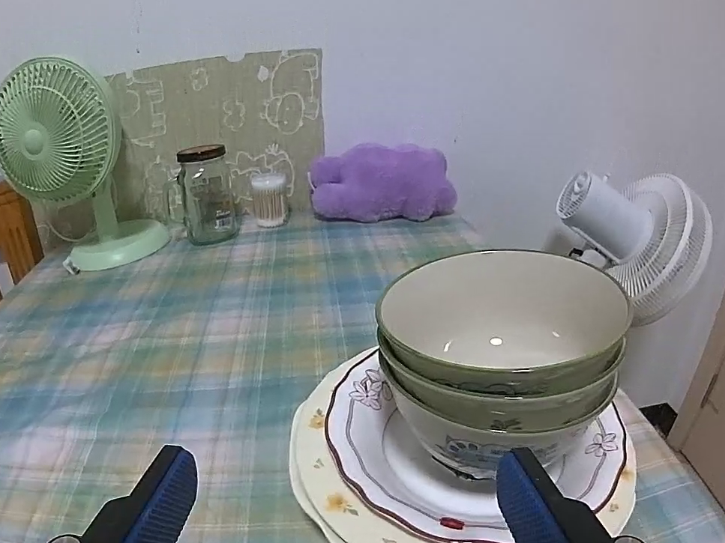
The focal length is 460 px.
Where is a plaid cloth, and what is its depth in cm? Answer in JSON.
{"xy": [169, 358], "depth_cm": 40.9}
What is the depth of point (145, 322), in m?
0.467
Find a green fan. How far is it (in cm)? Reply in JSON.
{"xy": [57, 156], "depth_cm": 47.8}
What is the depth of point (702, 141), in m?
0.760
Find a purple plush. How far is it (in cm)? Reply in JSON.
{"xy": [383, 182], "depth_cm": 68.2}
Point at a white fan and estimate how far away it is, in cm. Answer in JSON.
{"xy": [634, 238], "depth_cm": 64.7}
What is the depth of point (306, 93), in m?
0.684
